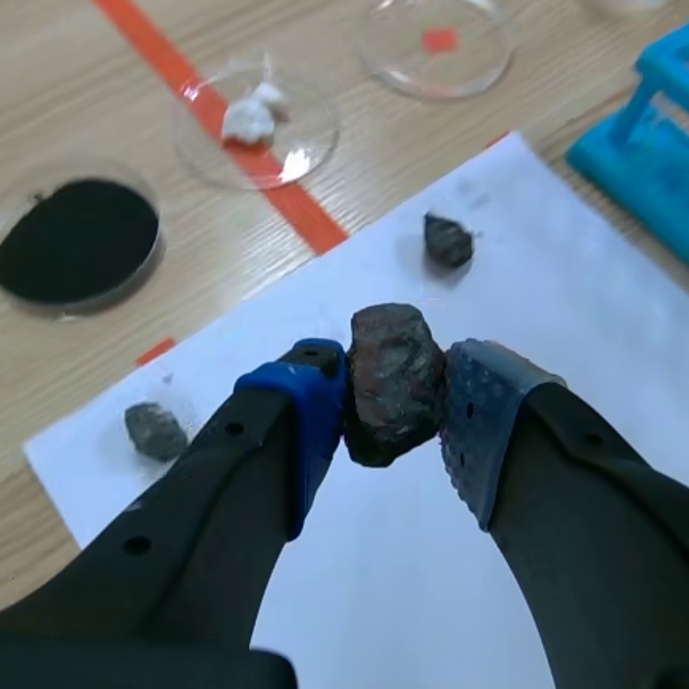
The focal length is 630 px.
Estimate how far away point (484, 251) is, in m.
0.311
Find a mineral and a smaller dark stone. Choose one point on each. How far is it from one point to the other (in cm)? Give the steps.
Mineral: at (392, 367), depth ~ 14.4 cm
Smaller dark stone: at (450, 238), depth ~ 29.3 cm
Offset in the image plane ~ 7.3 cm
Depth offset = 29.3 - 14.4 = 14.9 cm
Total distance = sqrt(offset in the image plane**2 + depth offset**2) = sqrt(7.3**2 + 14.9**2) = 16.6 cm
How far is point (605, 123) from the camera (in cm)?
32.6
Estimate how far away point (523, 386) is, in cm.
11.6
